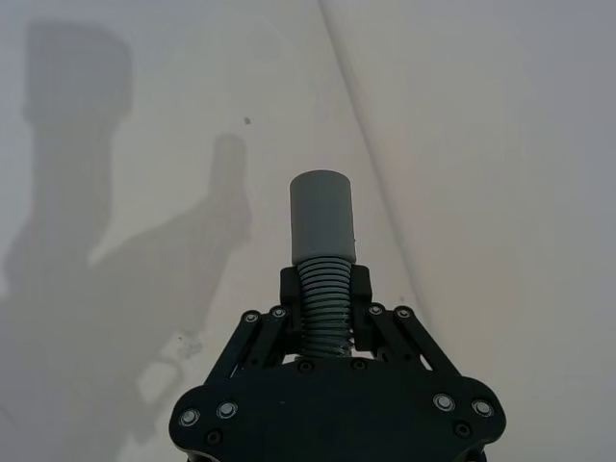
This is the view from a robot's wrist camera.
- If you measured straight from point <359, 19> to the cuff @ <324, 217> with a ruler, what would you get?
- roughly 30.4 cm
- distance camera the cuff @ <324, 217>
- roughly 16.6 cm
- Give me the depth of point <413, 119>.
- roughly 40.1 cm
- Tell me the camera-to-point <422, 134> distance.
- roughly 40.3 cm
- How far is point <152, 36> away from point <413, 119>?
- roughly 26.6 cm
